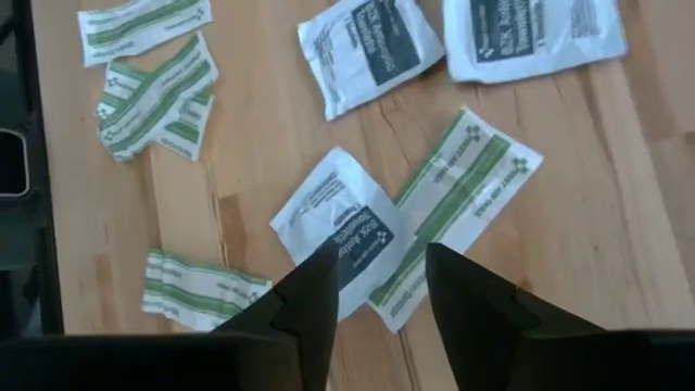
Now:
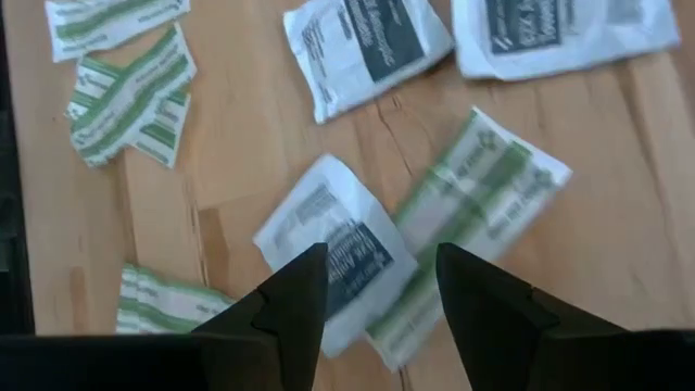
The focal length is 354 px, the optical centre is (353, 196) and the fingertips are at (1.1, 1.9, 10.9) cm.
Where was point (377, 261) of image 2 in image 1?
[380, 237]
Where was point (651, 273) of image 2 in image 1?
[608, 244]
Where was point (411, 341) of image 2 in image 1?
[408, 306]
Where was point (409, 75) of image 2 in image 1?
[407, 79]
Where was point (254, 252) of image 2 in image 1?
[270, 234]
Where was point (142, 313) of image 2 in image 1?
[167, 292]
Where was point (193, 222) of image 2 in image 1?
[214, 208]
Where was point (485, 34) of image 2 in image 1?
[472, 45]
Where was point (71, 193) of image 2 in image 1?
[98, 186]
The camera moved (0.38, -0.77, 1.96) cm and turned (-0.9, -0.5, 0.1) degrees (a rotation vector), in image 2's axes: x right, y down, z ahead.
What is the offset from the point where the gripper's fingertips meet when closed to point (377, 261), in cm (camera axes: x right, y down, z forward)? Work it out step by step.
Match in image 1: (380, 237)
Lens distortion: small
Without the rotation = (380, 237) rotated by (0.9, 0.5, -0.1) degrees = (383, 231)
Parallax in y = 231 − 261 = -30 px
Pixels from centre = 231 − 196 = 35 px
Depth = (focal length × move down − pixels from centre × move ahead) / parallax = (354 × (-0.77) − 35 × 1.96) / (-30) = (-272.58 − 68.6) / (-30) = -341.18 / (-30) = 11.4 cm
Right of the camera = (x − centre x) × depth / focal length = (377 − 353) × 11.4 / 354 = 0.8 cm
Down from the camera = (y − centre y) × depth / focal length = (261 − 196) × 11.4 / 354 = 2.1 cm
From the fingertips = (right, down, depth) − fingertips = (0.8, 2.1, 11.4) − (1.1, 1.9, 10.9) = (-0.3, 0.2, 0.5) cm
Between the fingers? yes
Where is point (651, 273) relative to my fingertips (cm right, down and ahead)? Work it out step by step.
Match in image 1: (608, 244)
Lens distortion: small
Without the rotation = (608, 244) rotated by (0.9, 0.5, -0.1) degrees = (612, 238)
Parallax in x = 612 − 651 = -39 px
Pixels from centre = 612 − 353 = 259 px
Depth = (focal length × move right − pixels from centre × move ahead) / parallax = (354 × 0.38 − 259 × 1.96) / (-39) = (134.52 − 507.64) / (-39) = -373.12 / (-39) = 9.6 cm
Right of the camera ≈ 8.2 cm
Down from the camera ≈ 2.1 cm
From the fingertips = (right, down, depth) − fingertips = (8.2, 2.1, 9.6) − (1.1, 1.9, 10.9) = (7.1, 0.2, -1.3) cm
Between the fingers? no
